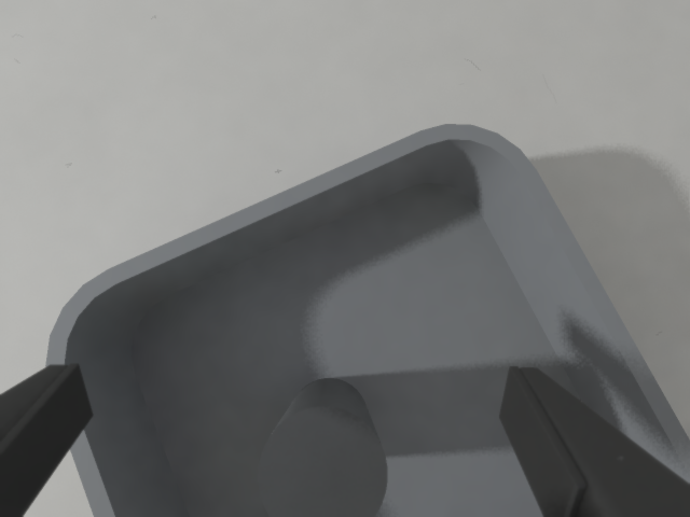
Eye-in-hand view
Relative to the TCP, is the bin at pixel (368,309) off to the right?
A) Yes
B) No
A
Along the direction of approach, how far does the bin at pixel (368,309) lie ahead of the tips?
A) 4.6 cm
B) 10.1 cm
B
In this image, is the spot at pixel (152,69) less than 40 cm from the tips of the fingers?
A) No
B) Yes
B
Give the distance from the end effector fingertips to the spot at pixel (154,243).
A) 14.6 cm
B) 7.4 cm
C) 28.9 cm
A
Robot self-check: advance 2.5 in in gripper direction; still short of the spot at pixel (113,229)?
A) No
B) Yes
B
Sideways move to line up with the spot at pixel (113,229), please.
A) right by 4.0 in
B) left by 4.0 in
B
